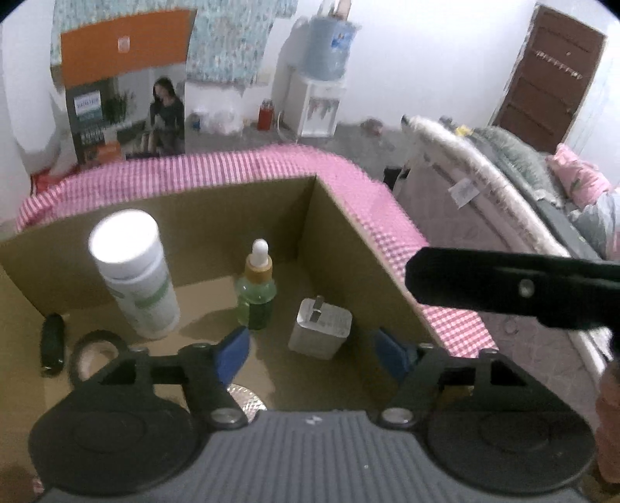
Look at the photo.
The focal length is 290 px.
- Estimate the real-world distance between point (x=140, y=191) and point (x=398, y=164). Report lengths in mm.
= 1583
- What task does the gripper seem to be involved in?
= It seems to be picking up or placing small items in a cardboard box.
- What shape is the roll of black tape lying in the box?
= Ring
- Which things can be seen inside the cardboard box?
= The box holds a white bottle, a green dropper bottle, a white charger, a roll of black tape, a small black object and a partly hidden round silvery item.
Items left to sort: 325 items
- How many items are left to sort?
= 325 items
